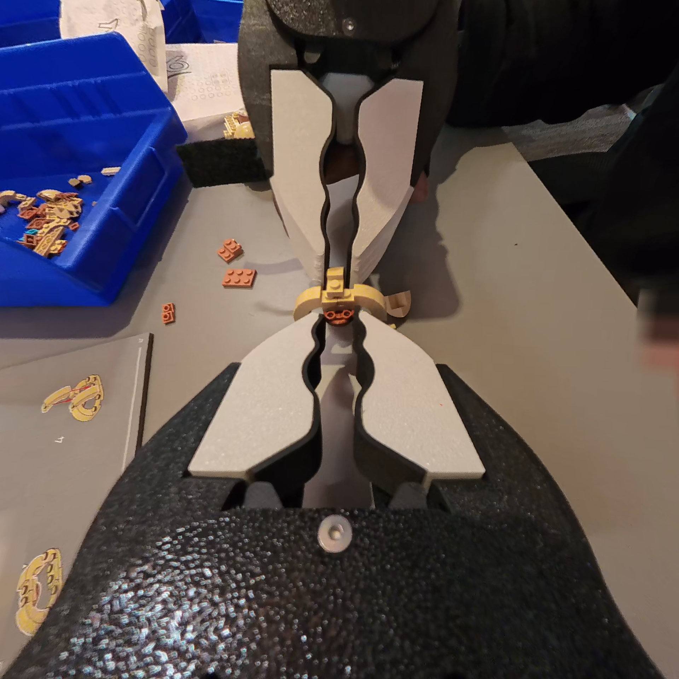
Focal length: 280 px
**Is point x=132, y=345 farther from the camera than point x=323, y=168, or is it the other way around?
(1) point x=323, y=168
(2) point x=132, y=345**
2

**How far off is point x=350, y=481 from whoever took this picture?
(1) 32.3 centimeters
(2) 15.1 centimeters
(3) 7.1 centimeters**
2

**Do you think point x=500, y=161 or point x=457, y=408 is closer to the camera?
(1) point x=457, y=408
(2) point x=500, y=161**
1

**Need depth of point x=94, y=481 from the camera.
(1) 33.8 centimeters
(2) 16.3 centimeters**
2

